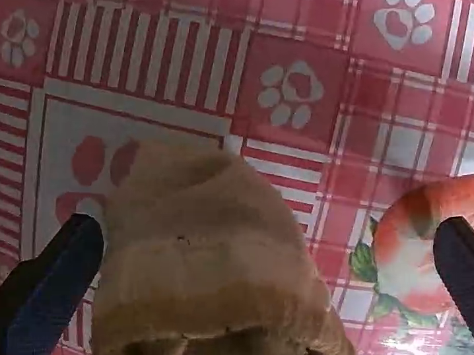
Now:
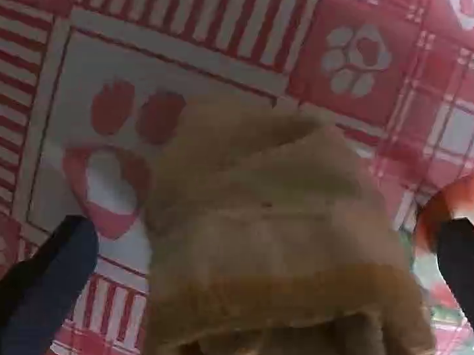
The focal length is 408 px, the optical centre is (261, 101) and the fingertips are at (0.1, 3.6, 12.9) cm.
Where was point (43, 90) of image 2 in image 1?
[31, 150]
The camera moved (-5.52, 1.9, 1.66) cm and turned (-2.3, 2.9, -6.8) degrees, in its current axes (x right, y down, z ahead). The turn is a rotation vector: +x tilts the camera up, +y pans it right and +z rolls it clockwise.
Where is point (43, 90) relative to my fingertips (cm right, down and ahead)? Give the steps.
Same point in image 1: (31, 150)
Lens distortion: too large to triangulate
Estimated depth ≈ 11.3 cm
Right of the camera ≈ -6.7 cm
Down from the camera ≈ -0.4 cm
From the fingertips = (right, down, depth) − fingertips = (-6.7, -0.4, 11.3) − (0.1, 3.6, 12.9) = (-6.8, -4.0, -1.6) cm
Between the fingers? no
